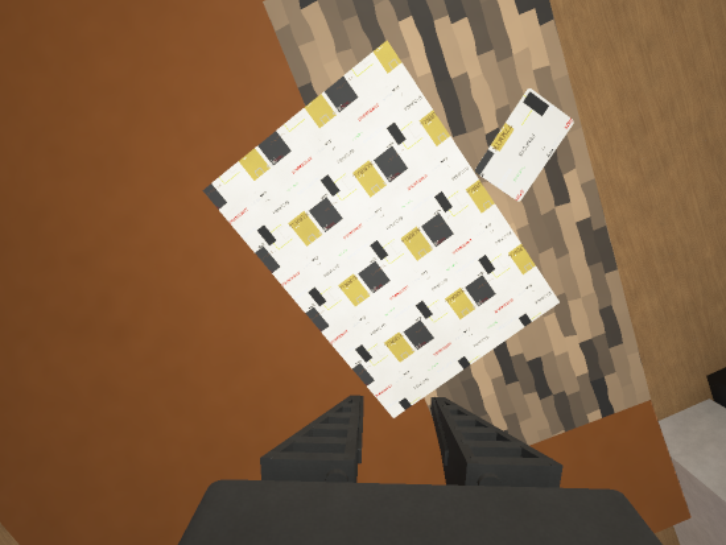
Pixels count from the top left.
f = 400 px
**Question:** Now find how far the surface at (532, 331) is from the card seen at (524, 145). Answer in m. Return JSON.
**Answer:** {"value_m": 0.184}

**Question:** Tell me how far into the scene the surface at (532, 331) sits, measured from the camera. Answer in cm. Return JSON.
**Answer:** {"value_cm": 41.1}

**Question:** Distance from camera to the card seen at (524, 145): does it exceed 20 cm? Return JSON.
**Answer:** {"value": true}

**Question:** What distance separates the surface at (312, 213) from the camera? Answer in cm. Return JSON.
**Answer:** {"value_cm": 37.8}

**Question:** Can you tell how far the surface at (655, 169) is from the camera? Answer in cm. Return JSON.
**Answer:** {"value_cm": 120.2}

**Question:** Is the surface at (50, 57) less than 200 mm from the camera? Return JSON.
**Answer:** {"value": false}

